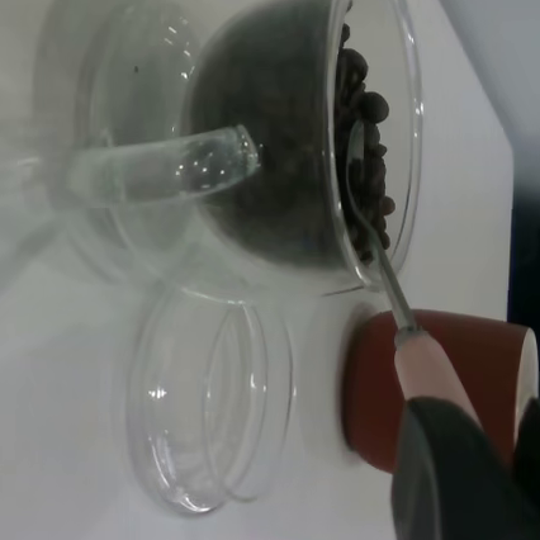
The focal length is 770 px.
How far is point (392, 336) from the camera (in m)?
0.422
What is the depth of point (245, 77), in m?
0.199
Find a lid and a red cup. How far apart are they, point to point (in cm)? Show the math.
Lid: pixel (208, 403), depth: about 30.0 cm
Red cup: pixel (492, 353), depth: about 39.6 cm
Offset across the image: about 14.6 cm
Depth offset = 39.6 - 30.0 = 9.6 cm
Straight-line distance = sqrt(offset across the image^2 + depth offset^2) = sqrt(14.6^2 + 9.6^2) = 17.5 cm
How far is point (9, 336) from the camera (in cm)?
20.8
